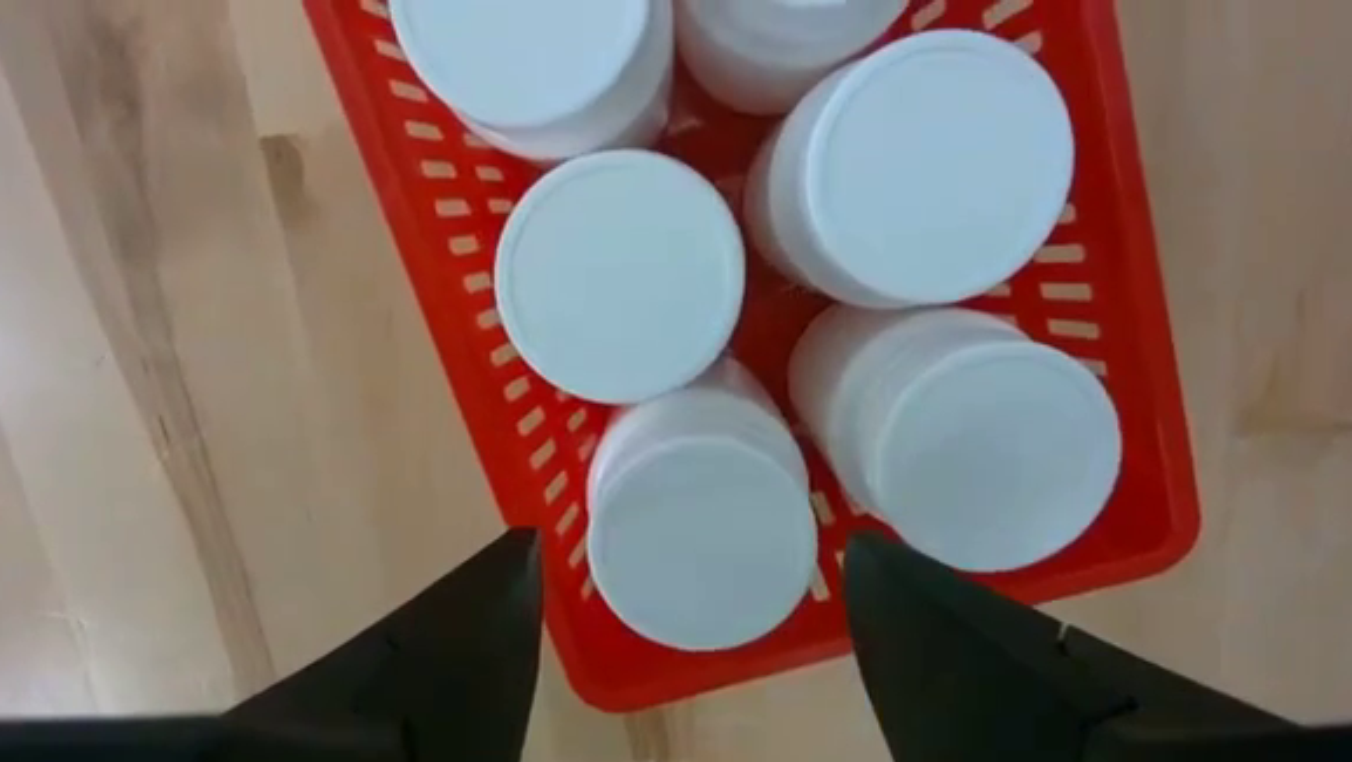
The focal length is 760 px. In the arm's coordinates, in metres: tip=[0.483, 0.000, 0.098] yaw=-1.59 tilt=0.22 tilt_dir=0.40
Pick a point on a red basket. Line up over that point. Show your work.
Red basket: at (1081, 301)
Where the gripper would land: (697, 545)
Error right in the image ~ 0.066 m
Error up in the image ~ 0.037 m
Image right, in the arm's axes = (cos(yaw), sin(yaw)) = (cos(-1.59), sin(-1.59)) = (-0.019, -1.000)
Image up, in the arm's axes = (-sin(yaw), cos(yaw)) = (1.000, -0.019)
Move = error right * image right + error up * image up = 0.066 * (-0.019, -1.000) + 0.037 * (1.000, -0.019) = (0.036, -0.067) m
New position = tip + move = (0.483, 0.000) + (0.036, -0.067) = (0.519, -0.067) m
Distance to move = sqrt(0.036**2 + (-0.067)**2) = 0.076 m
Lined up before moving (within 0.02 m)? 0.076 >= 0.02, so no
